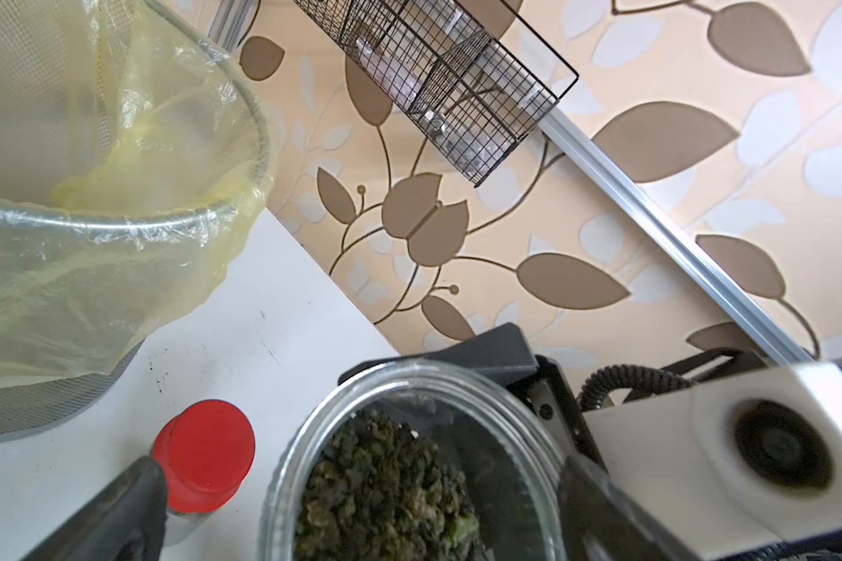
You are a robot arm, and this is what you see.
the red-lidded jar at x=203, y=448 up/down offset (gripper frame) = Down 15.9 centimetres
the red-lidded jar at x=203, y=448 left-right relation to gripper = Left
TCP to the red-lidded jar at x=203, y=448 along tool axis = 13.4 centimetres
